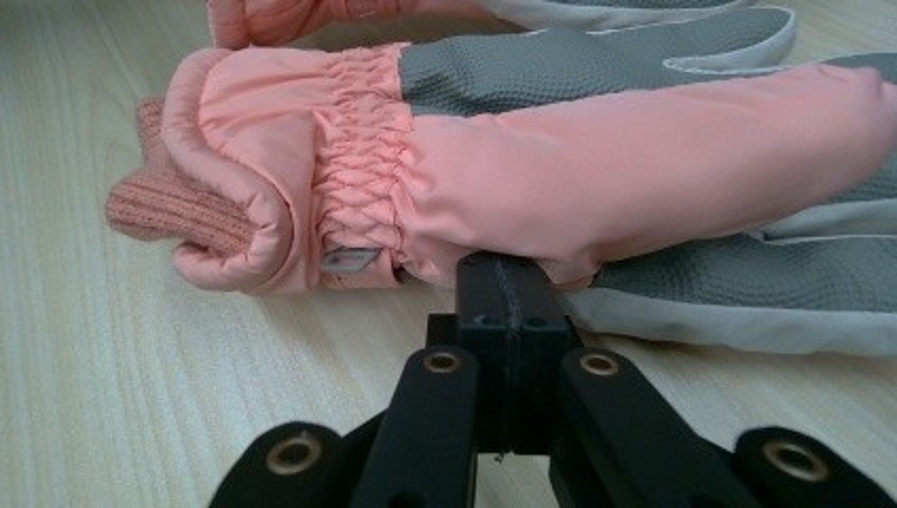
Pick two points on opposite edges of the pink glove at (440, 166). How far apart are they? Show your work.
True size ≈ 12.7 cm
Edge pixels: (183, 172), (886, 157)
Size in the image = √((886 − 183)² + (172 − 157)²) = 703 px
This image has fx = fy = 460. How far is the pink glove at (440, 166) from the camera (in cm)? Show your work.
Distance = focal length × true size ÷ size in the image = 460 × 12.7 ÷ 703 = 8.3 cm
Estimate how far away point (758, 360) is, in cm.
11.5
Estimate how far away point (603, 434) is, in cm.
5.2
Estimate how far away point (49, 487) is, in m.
0.12
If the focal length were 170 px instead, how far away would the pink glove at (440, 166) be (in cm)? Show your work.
Distance = focal length × true size ÷ size in the image = 170 × 12.7 ÷ 703 = 3.1 cm
